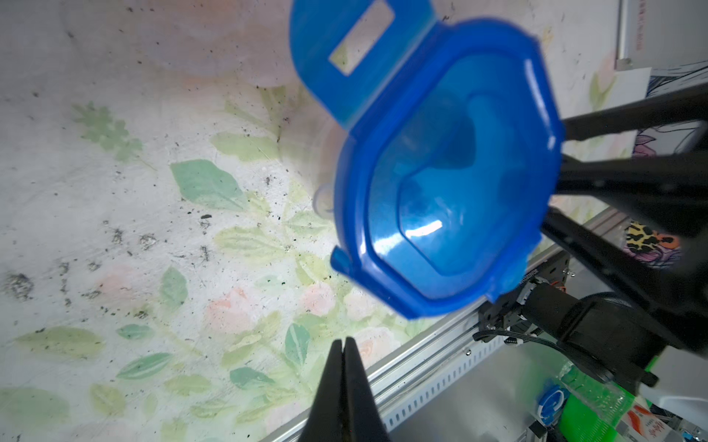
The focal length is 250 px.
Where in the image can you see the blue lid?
[444, 172]

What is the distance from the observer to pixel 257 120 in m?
0.180

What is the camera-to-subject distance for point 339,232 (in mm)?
67

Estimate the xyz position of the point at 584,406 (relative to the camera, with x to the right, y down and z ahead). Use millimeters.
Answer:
(594, 449, 618)

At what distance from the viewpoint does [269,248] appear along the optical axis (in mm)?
211

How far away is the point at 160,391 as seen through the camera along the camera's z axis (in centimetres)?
20.9

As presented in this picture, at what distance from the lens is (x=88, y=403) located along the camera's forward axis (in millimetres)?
189

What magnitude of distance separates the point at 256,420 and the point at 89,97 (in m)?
0.296

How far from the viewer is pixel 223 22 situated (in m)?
0.156

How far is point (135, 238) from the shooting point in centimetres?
17.0

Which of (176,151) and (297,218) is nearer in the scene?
(176,151)

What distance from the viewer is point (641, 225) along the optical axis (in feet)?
1.612

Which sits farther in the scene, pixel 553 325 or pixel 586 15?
pixel 553 325

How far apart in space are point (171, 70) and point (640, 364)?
1.628 ft

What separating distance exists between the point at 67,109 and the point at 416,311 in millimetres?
208

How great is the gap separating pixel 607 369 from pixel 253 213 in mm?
422

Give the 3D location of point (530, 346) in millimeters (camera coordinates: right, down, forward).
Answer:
(356, 240, 479)
